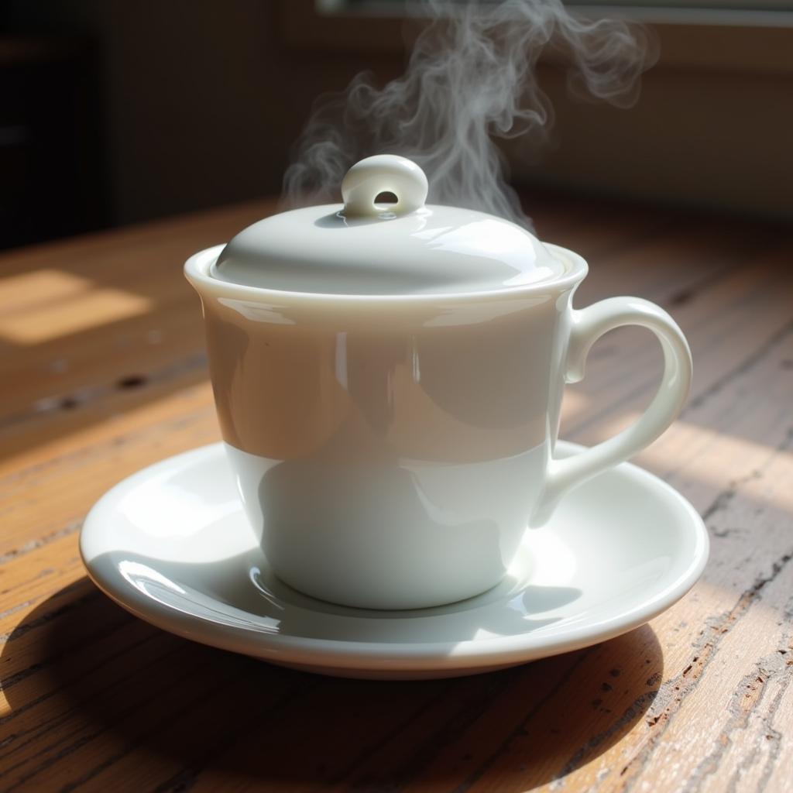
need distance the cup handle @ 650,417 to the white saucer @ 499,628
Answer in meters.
0.067 metres.
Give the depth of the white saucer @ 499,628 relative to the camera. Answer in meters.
0.361 metres.
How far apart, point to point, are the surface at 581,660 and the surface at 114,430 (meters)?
0.209 metres.
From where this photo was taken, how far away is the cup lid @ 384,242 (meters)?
0.348 metres.
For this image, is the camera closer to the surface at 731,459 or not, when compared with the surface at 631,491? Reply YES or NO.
NO.
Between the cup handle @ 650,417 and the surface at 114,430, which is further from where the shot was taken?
The surface at 114,430.
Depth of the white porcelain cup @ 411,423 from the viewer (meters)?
0.349 metres.
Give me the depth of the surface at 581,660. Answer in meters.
0.352 metres.
